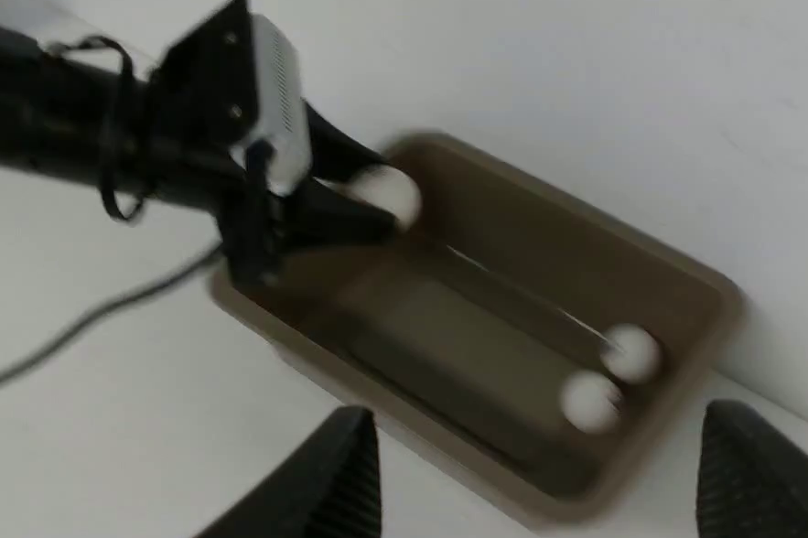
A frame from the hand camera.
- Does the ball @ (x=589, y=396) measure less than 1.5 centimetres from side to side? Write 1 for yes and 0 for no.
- 0
